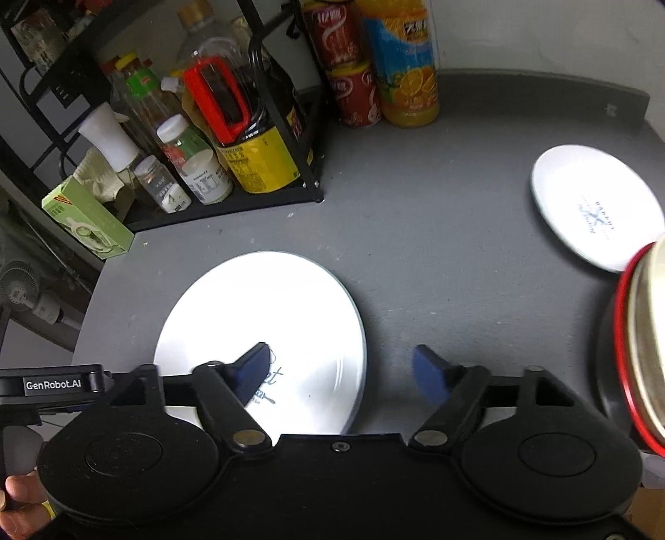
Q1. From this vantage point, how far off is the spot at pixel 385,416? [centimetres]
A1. 21.9 cm

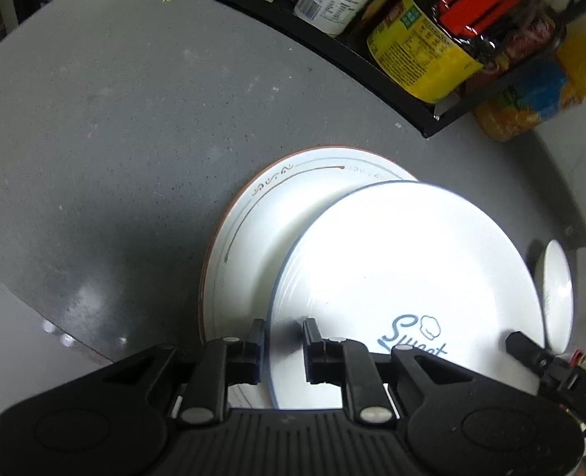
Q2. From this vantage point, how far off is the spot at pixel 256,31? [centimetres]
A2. 22.9 cm

